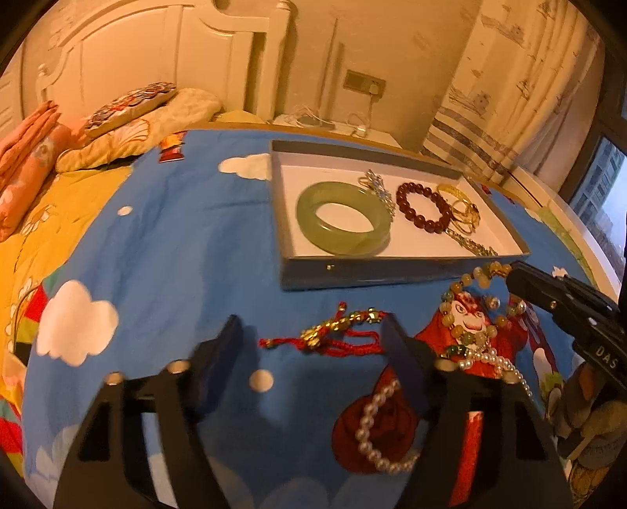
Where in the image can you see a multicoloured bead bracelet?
(470, 309)

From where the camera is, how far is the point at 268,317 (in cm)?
13.9

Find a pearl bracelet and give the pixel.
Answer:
(376, 431)

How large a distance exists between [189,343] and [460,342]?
7.11 inches

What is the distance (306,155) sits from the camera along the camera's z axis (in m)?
0.257

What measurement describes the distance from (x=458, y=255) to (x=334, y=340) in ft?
0.536

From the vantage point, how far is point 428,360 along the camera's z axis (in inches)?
2.93

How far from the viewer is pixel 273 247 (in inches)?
6.91

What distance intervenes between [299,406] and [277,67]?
101.0cm

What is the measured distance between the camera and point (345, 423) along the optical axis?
0.104 meters

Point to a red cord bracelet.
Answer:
[341,337]

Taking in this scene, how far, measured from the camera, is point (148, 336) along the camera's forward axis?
0.112 m

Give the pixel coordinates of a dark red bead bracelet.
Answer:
(423, 208)

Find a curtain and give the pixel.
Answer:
[510, 86]

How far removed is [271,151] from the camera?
215 millimetres

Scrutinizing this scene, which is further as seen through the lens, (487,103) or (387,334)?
(487,103)

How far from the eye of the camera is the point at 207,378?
0.227ft

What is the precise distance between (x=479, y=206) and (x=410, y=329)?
252mm

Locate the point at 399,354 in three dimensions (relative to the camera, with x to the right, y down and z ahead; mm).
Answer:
(35, 39, 88)

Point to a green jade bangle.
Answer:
[343, 217]

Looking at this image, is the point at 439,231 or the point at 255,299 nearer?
the point at 255,299

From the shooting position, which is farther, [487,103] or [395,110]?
[395,110]

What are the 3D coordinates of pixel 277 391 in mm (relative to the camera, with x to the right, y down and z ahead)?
(-19, 70, 112)
